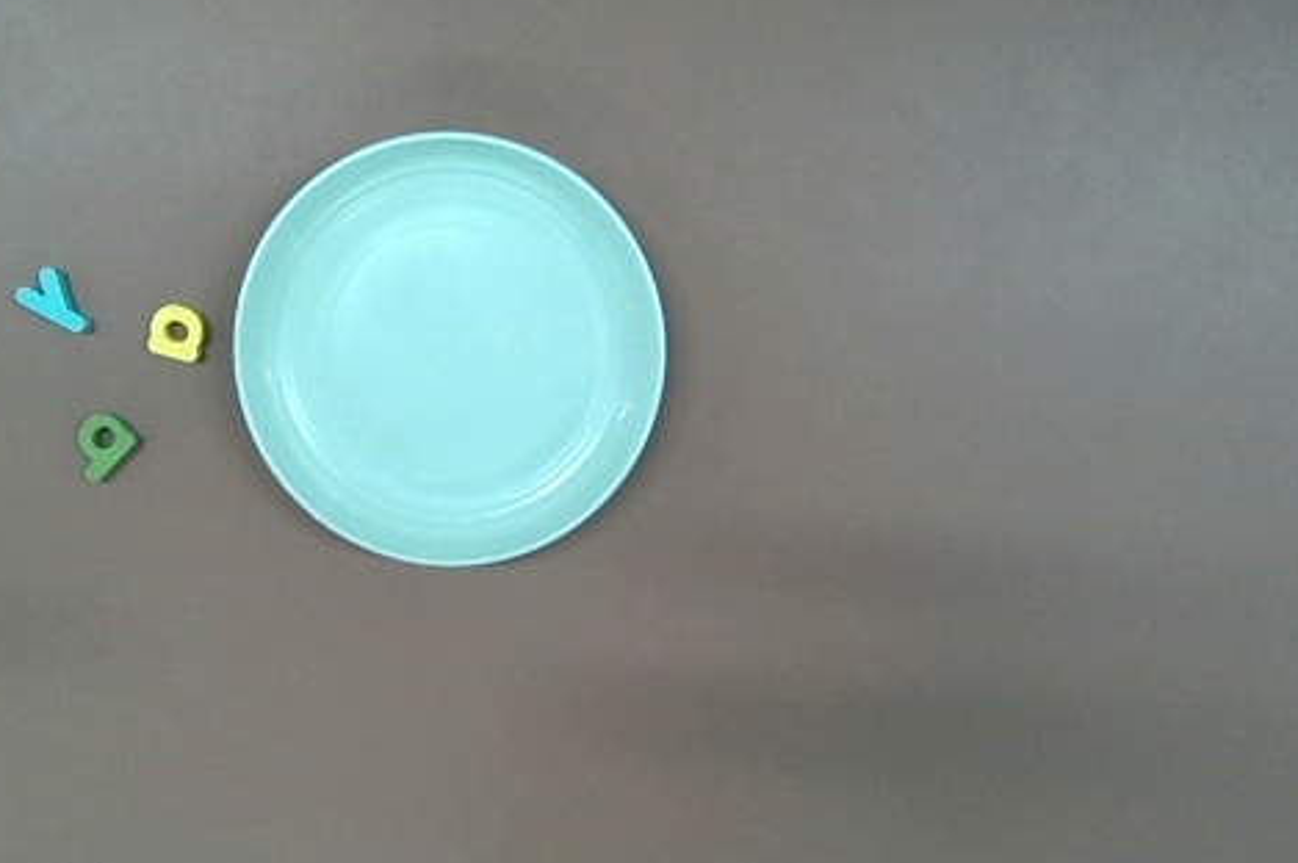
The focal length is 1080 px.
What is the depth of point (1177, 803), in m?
0.567
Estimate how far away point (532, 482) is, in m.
0.525
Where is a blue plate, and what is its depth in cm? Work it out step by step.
Location: (452, 322)
Endpoints: (451, 134), (451, 565)
Apparent span = 565 - 134 = 431 px
Real span: about 19.9 cm
Depth = focal length * real span / apparent span = 1080 * 19.9 / 431 = 49.9 cm
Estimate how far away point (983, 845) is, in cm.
57.3
